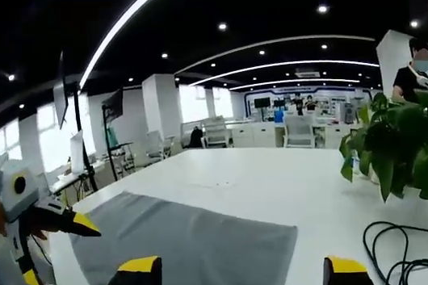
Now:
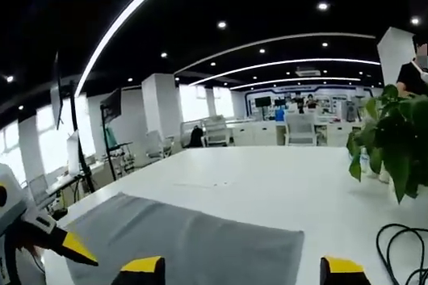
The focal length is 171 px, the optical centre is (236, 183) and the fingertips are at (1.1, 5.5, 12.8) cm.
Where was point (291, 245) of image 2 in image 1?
[285, 238]
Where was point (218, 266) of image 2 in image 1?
[221, 256]
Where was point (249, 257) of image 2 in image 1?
[248, 248]
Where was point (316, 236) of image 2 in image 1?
[309, 231]
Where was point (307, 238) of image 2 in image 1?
[300, 232]
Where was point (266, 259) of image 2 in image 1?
[264, 250]
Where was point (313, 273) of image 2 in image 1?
[306, 262]
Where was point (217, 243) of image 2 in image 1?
[220, 236]
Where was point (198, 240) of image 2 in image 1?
[202, 234]
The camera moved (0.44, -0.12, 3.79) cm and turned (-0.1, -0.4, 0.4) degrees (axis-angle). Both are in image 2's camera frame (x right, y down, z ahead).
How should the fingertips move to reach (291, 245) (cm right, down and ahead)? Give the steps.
Match in image 1: (285, 238)
Lens distortion: small
Without the rotation = (285, 238) rotated by (0.1, 0.4, -0.4) degrees = (287, 237)
Parallax in y = 237 - 245 = -8 px, too small to triangulate
Depth by eye ~ 26.5 cm
Right of the camera ~ 9.2 cm
Down from the camera ~ 10.5 cm
Offset = (right, down, depth) - fingertips = (9.2, 10.5, 26.5) - (1.1, 5.5, 12.8) = (8.1, 5.0, 13.7) cm
Would the fingertips close on that exact spot? no
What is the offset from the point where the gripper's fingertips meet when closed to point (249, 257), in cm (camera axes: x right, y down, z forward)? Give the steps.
Match in image 1: (248, 248)
Lens distortion: small
Without the rotation = (248, 248) rotated by (0.1, 0.4, -0.4) degrees = (250, 248)
Parallax in y = 248 - 257 = -9 px, too small to triangulate
Depth by eye ~ 25.6 cm
Right of the camera ~ 2.0 cm
Down from the camera ~ 12.0 cm
Offset = (right, down, depth) - fingertips = (2.0, 12.0, 25.6) - (1.1, 5.5, 12.8) = (0.9, 6.5, 12.8) cm
Would the fingertips close on that exact spot? no
